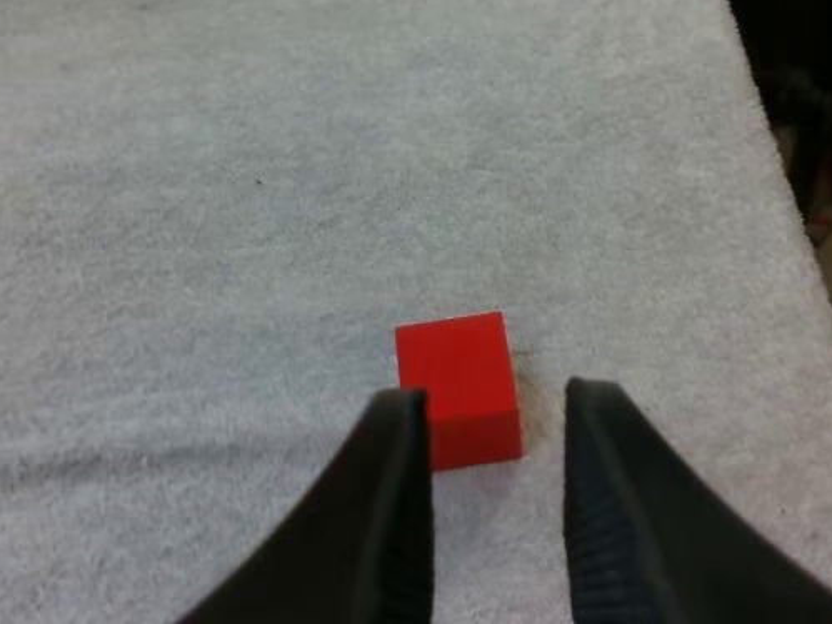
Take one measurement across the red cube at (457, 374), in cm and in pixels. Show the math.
Actual size ≈ 5.4 cm
Endpoints: (449, 319), (471, 466)
Size in the image = √((471 − 449)² + (466 − 319)²) = 149 px
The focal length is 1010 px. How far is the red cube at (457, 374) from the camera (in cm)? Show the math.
Depth = focal length × actual size ÷ size in the image = 1010 × 5.4 ÷ 149 = 36.6 cm
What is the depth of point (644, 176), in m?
0.443
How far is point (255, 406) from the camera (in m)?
0.396
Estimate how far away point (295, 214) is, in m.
0.452
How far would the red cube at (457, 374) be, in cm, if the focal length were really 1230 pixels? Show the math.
Depth = focal length × actual size ÷ size in the image = 1230 × 5.4 ÷ 149 = 44.6 cm
